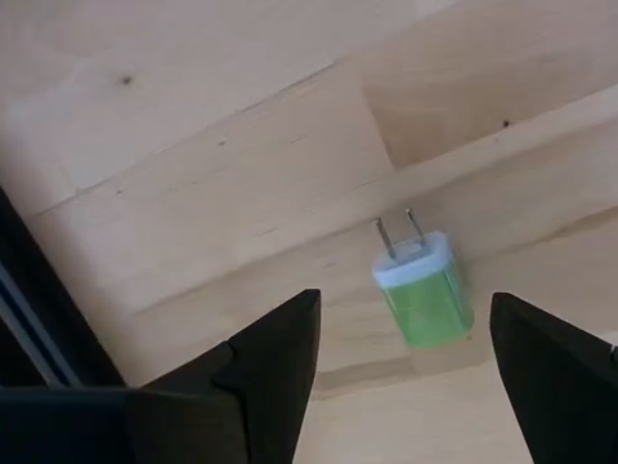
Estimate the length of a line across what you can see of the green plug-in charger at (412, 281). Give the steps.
Actual size ~ 2.9 cm
Endpoints: (381, 291), (456, 267)
Size in pixels = sqrt((456 - 381)**2 + (291 - 267)**2) = 79 px
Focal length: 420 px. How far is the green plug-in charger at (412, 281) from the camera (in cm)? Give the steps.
Depth = focal length * actual size / size in pixels = 420 * 2.9 / 79 = 15.4 cm
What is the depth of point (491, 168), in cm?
16.2
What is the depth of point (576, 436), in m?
0.070
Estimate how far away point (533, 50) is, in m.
0.147
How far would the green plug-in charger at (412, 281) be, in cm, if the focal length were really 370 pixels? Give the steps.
Depth = focal length * actual size / size in pixels = 370 * 2.9 / 79 = 13.6 cm
